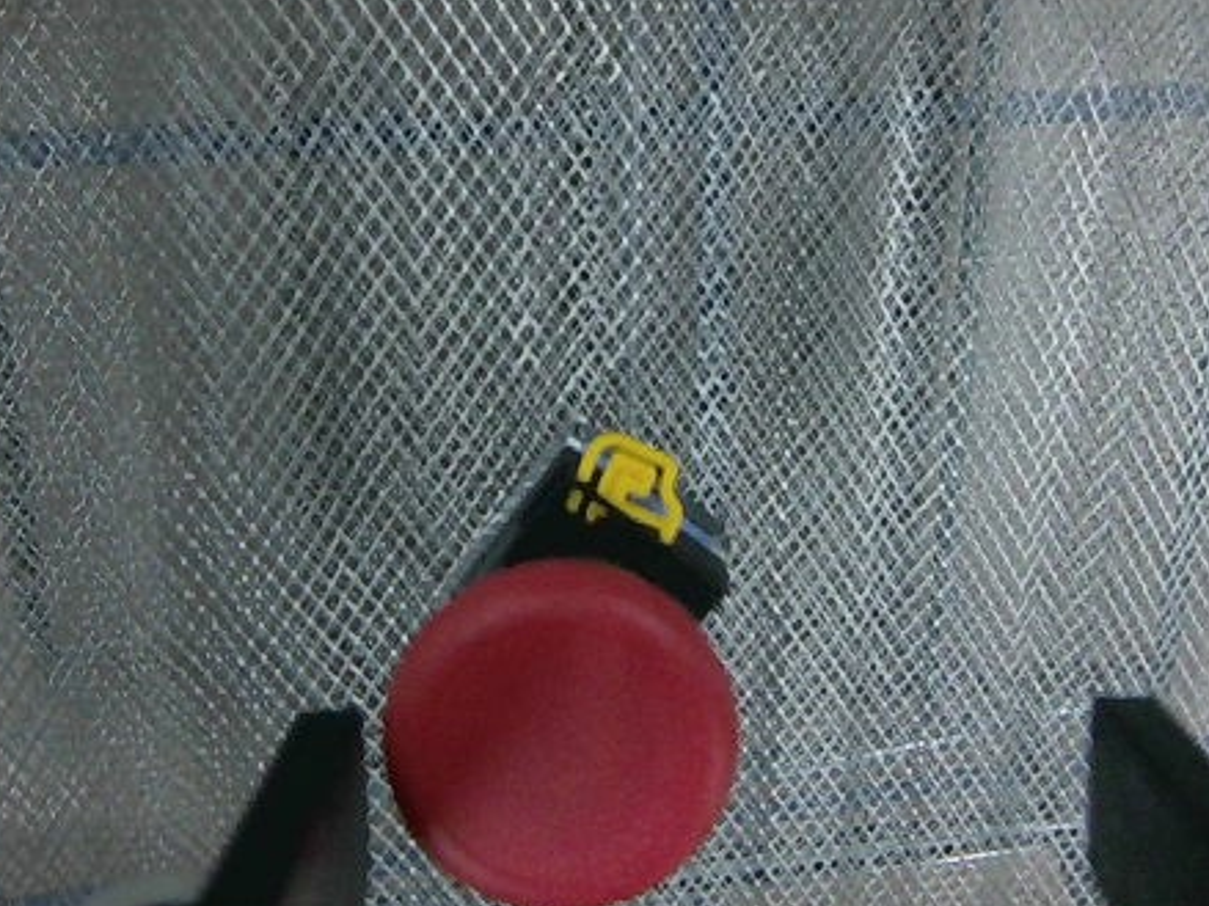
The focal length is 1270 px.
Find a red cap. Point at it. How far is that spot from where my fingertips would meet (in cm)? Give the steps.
Where the fingertips would meet: at (721, 749), depth ~ 16.0 cm
Red cap: at (560, 706), depth ~ 14.3 cm
Ahead = object depth - fingertip depth = 14.3 - 16.0 = -1.7 cm
Right of the fingertips ~ -1.9 cm
Down from the fingertips ~ -1.1 cm
Distance = sqrt(ahead**2 + right**2 + down**2) = sqrt((-1.7)**2 + (-1.9)**2 + (-1.1)**2) = 2.8 cm
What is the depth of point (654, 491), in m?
0.187
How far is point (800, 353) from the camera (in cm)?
28.3
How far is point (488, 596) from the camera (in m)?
0.143
